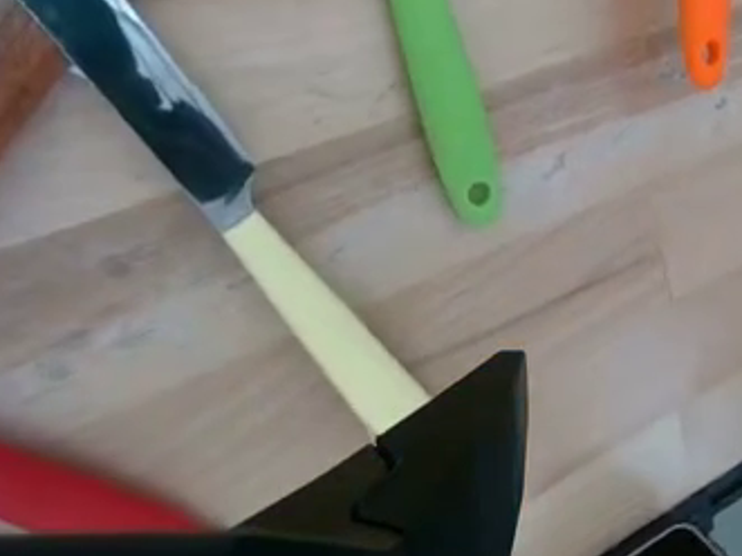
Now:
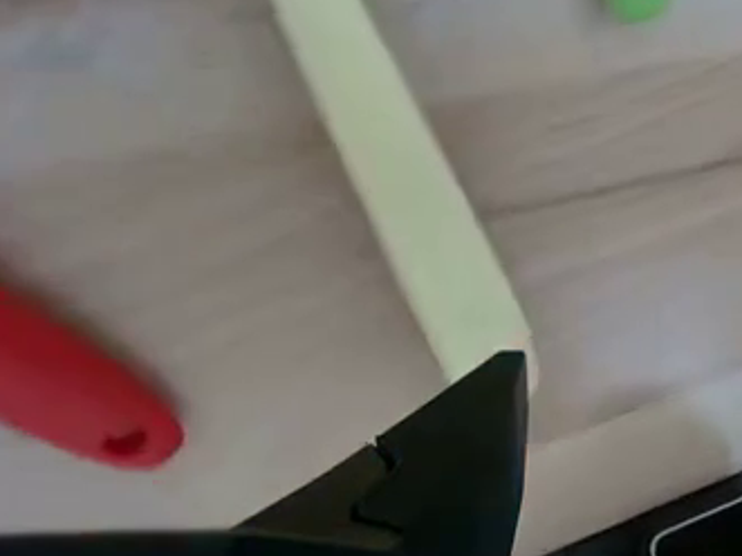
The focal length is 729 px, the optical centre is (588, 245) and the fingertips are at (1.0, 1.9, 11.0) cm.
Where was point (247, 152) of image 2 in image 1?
[250, 363]
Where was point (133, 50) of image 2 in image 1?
[174, 323]
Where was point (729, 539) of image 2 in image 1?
out of view
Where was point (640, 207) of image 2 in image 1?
[524, 334]
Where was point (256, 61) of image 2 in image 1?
[247, 310]
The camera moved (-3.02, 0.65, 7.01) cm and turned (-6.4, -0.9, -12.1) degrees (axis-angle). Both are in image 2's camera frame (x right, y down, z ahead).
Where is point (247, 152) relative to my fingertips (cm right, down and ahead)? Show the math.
Match in image 1: (250, 363)
Lens distortion: small
Corrected for the turn = (250, 363) rotated by (6.4, 0.9, 12.1) degrees = (257, 210)
Shift in y = 210 - 152 = 58 px
Pixels from centre = 210 - 245 = -35 px
Depth = (focal length × move down - pixels from centre × move ahead) / shift = (729 × 0.65 - (-35) × 7.01) / 58 = (473.85 - (-245.35)) / 58 = 719.2 / 58 = 12.4 cm
Right of the camera = (x - centre x) × depth / focal length = (247 - 588) × 12.4 / 729 = -5.8 cm
Down from the camera = (y - centre y) × depth / focal length = (152 - 245) × 12.4 / 729 = -1.6 cm
From the fingertips = (right, down, depth) - fingertips = (-5.8, -1.6, 12.4) - (1.0, 1.9, 11.0) = (-6.8, -3.5, 1.4) cm
If I closed now, would that point be between the fingertips? no
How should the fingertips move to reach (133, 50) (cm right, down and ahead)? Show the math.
Match in image 1: (174, 323)
Lens distortion: small
Corrected for the turn = (174, 323) rotated by (6.4, 0.9, 12.1) degrees = (190, 155)
Shift in y = 155 - 50 = 105 px
Pixels from centre = 155 - 245 = -90 px
Depth = (focal length × move down - pixels from centre × move ahead) / shift = (729 × 0.65 - (-90) × 7.01) / 105 = (473.85 - (-630.9)) / 105 = 1104.75 / 105 = 10.5 cm
Right of the camera = (x - centre x) × depth / focal length = (133 - 588) × 10.5 / 729 = -6.6 cm
Down from the camera = (y - centre y) × depth / focal length = (50 - 245) × 10.5 / 729 = -2.8 cm
From the fingertips = (right, down, depth) - fingertips = (-6.6, -2.8, 10.5) - (1.0, 1.9, 11.0) = (-7.6, -4.7, -0.5) cm
If I closed now, would that point be between the fingertips? no
